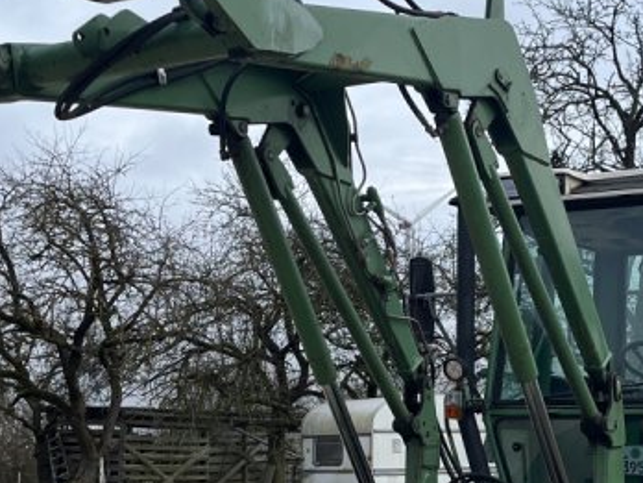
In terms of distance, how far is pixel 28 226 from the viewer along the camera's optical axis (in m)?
26.6

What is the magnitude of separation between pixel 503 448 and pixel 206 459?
24.6 m

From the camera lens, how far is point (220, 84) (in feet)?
15.3

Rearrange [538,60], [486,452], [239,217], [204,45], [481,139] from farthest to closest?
[239,217] > [538,60] > [486,452] > [481,139] > [204,45]

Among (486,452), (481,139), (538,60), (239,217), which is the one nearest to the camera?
(481,139)

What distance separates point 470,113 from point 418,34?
33 cm

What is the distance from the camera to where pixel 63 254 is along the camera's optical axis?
2669 cm

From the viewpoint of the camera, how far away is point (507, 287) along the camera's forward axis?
15.2 feet

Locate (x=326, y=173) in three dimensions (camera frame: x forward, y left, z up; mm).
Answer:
(4974, -17, 222)

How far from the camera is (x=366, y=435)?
2133 centimetres

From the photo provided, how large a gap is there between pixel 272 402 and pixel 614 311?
67.7ft

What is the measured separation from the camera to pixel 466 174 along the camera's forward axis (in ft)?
15.0

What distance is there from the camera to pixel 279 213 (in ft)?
16.5

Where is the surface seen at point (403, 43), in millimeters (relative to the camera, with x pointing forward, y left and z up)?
(4577, -248, 593)

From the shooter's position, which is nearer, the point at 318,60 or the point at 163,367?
the point at 318,60

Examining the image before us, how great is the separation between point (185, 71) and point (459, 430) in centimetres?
251

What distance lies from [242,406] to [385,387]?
21845 mm

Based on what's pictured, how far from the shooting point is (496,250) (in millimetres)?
4545

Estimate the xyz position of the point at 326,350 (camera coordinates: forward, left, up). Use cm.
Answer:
(519, -2, -37)

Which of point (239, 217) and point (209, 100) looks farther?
point (239, 217)

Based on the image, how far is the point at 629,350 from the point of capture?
6.16 m

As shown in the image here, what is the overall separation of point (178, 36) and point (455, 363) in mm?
2296

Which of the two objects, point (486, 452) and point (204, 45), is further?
point (486, 452)
